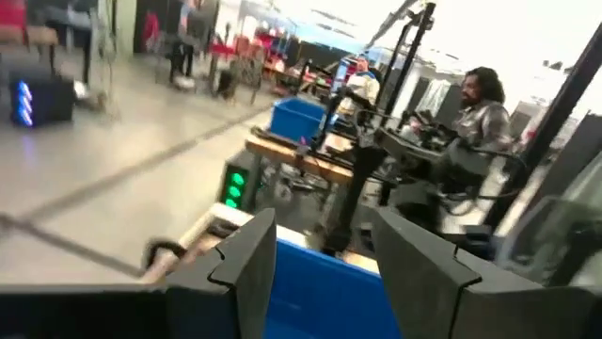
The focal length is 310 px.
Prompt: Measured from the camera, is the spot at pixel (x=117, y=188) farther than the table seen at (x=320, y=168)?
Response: yes

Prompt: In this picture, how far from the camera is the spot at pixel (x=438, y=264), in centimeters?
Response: 6.7 centimeters

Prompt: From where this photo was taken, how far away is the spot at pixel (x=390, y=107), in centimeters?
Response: 187.3 centimeters

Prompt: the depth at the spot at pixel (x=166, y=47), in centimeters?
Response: 565.7 centimeters

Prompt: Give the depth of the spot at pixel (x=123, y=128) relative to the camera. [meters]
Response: 3.683 meters

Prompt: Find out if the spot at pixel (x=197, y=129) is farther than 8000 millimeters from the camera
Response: no

